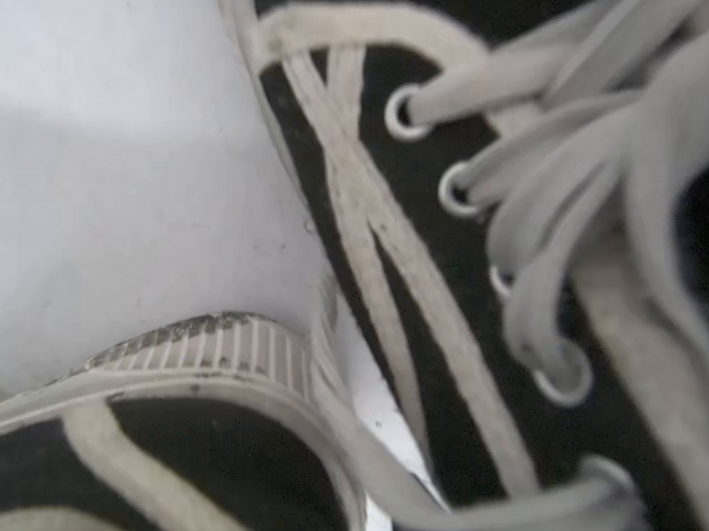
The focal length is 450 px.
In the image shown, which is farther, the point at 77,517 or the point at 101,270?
the point at 101,270

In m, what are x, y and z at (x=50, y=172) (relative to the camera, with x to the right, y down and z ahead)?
(-0.086, -0.024, 0.111)

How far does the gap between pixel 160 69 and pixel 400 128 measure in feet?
0.237

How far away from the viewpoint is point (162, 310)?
0.415ft

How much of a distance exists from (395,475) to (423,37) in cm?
6.5

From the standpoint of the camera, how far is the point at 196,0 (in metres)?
0.106

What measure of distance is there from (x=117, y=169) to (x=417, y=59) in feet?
0.278

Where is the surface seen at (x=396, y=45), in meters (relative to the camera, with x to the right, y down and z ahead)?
(0.006, -0.034, 0.077)

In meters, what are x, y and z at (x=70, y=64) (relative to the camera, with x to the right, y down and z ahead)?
(-0.076, -0.050, 0.105)

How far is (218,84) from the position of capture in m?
0.112

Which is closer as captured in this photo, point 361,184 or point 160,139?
point 361,184

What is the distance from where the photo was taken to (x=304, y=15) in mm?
79

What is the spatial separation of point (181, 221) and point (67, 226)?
3.4 centimetres

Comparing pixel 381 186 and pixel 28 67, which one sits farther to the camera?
pixel 28 67

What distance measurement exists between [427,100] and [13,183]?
0.114m

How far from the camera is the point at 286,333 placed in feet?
0.424

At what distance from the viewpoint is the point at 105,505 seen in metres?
0.068

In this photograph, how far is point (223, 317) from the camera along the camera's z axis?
12.6cm

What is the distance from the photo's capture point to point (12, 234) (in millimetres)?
114

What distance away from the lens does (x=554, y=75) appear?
7.0 cm

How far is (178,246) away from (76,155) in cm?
3.7
